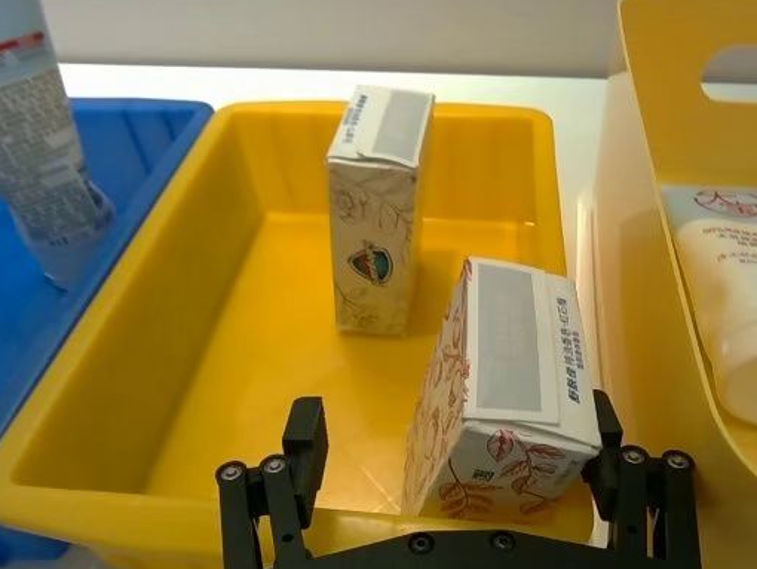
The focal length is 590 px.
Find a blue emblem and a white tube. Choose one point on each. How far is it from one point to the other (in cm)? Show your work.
Blue emblem: at (373, 263), depth ≈ 24.1 cm
White tube: at (751, 294), depth ≈ 24.4 cm
Gap in the image plane ≈ 16.0 cm
Depth gap = 24.4 - 24.1 = 0.3 cm
Total distance = √(gap in the image plane² + depth gap²) = √(16.0² + 0.3²) = 16.0 cm
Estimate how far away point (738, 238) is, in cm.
28.3
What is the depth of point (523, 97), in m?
0.437
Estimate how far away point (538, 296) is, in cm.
16.5
